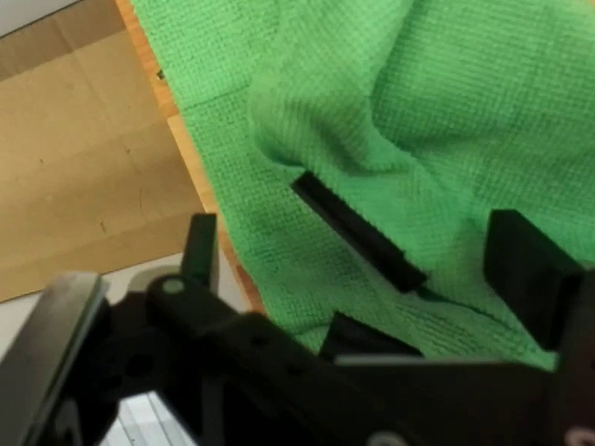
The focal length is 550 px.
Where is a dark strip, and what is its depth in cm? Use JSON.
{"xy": [358, 230], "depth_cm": 15.8}
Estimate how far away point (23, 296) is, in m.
0.371
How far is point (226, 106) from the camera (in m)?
0.184
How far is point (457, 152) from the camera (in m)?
0.166
